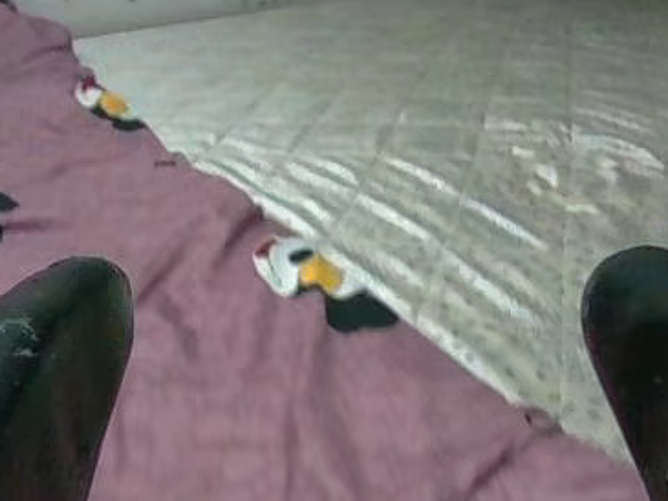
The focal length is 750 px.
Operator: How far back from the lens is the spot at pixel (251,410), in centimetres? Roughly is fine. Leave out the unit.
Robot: 39
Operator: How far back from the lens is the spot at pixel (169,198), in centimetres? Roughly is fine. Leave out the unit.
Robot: 63
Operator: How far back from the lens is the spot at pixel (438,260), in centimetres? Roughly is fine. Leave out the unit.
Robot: 57
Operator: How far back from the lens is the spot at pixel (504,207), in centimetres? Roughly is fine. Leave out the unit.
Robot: 65
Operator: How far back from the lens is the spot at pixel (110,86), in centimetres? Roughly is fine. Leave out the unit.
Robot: 102
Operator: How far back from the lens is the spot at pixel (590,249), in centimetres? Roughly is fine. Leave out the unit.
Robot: 58
